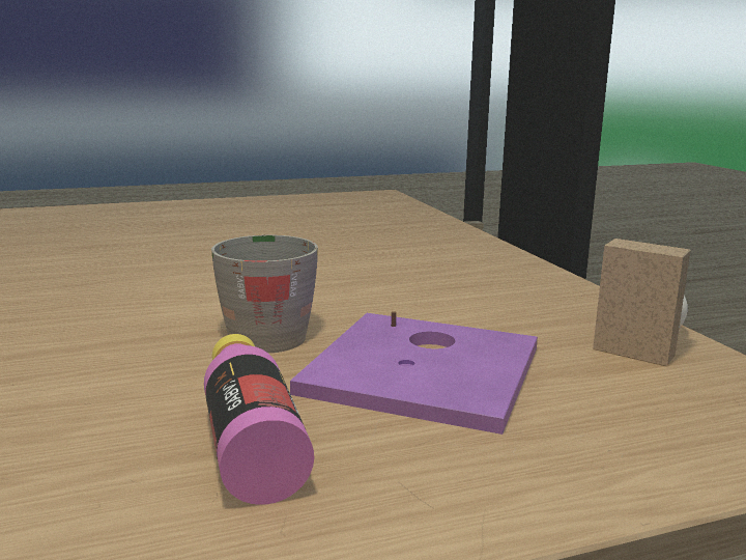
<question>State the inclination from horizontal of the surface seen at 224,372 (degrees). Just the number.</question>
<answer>34</answer>
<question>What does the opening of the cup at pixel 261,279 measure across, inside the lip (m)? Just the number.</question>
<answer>0.08</answer>
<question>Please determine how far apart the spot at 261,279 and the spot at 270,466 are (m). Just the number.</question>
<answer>0.19</answer>
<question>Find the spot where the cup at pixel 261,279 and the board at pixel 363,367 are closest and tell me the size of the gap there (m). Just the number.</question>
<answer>0.03</answer>
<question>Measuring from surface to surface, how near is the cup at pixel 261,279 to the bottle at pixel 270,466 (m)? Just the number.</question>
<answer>0.05</answer>
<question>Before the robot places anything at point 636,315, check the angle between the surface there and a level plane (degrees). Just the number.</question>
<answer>90</answer>
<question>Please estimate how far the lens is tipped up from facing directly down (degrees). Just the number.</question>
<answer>73</answer>
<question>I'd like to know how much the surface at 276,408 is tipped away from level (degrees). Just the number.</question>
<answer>18</answer>
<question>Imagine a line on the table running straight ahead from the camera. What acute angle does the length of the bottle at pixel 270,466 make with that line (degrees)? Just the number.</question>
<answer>17</answer>
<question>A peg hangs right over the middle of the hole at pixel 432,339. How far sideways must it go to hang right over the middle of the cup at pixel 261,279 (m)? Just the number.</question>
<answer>0.13</answer>
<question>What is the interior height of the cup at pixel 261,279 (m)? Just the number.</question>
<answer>0.07</answer>
